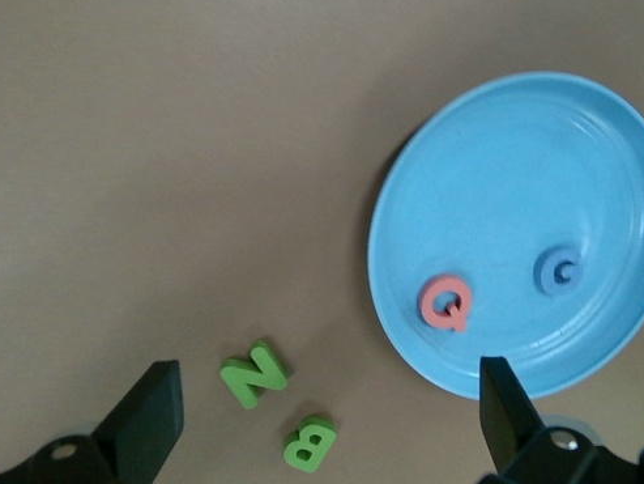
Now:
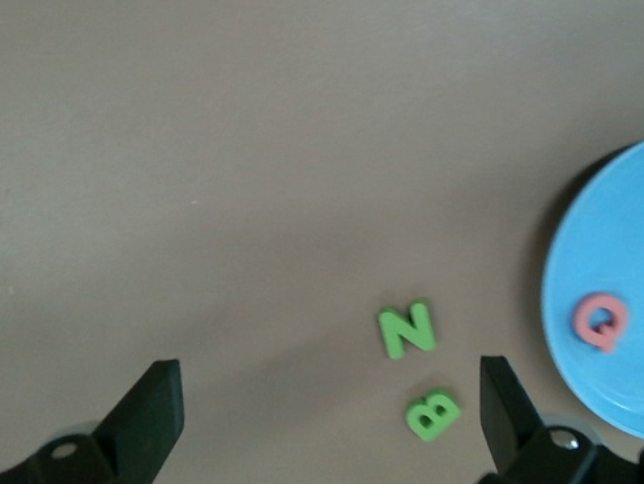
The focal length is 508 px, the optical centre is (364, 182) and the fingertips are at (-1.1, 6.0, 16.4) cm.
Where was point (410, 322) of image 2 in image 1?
[254, 368]
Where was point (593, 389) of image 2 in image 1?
[455, 369]
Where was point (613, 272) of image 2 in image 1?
[446, 252]
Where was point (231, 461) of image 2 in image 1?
out of view
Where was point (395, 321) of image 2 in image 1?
[237, 372]
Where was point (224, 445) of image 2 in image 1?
out of view
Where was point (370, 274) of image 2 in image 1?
[197, 333]
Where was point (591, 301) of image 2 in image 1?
[432, 287]
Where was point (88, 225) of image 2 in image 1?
out of view
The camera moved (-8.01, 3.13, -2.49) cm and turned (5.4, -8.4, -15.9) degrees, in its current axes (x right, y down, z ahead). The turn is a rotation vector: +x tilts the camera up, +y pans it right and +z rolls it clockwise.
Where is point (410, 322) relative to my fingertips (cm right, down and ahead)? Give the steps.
Same point in image 1: (254, 368)
Lens distortion: small
Without the rotation = (254, 368) rotated by (-5.4, 8.4, 15.9) degrees = (273, 390)
Shift in x = 273 − 410 = -137 px
Pixels from centre = 273 − 364 = -91 px
Depth = (focal length × move right − pixels from centre × move ahead) / shift = (508 × (-8.01) − (-91) × (-2.49)) / (-137) = (-4069.08 − 226.59) / (-137) = -4295.67 / (-137) = 31.4 cm
Right of the camera = (x − centre x) × depth / focal length = (410 − 364) × 31.4 / 508 = 2.8 cm
Down from the camera = (y − centre y) × depth / focal length = (322 − 182) × 31.4 / 508 = 8.7 cm
Offset = (right, down, depth) − fingertips = (2.8, 8.7, 31.4) − (-1.1, 6.0, 16.4) = (3.9, 2.7, 15.0) cm
Between the fingers? no
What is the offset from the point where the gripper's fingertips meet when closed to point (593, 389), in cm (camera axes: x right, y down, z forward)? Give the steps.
Same point in image 1: (455, 369)
Lens distortion: small
Without the rotation = (455, 369) rotated by (-5.4, 8.4, 15.9) degrees = (472, 462)
Shift in x = 472 − 593 = -121 px
Pixels from centre = 472 − 364 = 108 px
Depth = (focal length × move right − pixels from centre × move ahead) / shift = (508 × (-8.01) − 108 × (-2.49)) / (-121) = (-4069.08 − (-268.92)) / (-121) = -3800.16 / (-121) = 31.4 cm
Right of the camera ≈ 14.3 cm
Down from the camera ≈ 12.9 cm
Offset = (right, down, depth) − fingertips = (14.3, 12.9, 31.4) − (-1.1, 6.0, 16.4) = (15.4, 6.9, 15.0) cm
Between the fingers? no
